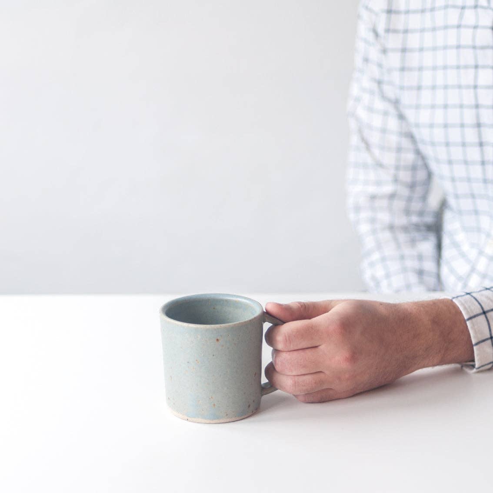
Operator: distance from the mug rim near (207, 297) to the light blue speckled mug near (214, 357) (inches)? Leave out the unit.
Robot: 3.3
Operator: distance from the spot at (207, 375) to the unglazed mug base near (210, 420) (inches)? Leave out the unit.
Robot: 1.7
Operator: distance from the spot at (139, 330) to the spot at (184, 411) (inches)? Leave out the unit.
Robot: 8.4
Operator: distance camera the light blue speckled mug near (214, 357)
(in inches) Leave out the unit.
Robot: 30.3
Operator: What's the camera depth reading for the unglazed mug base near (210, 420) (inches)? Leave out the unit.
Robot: 31.1
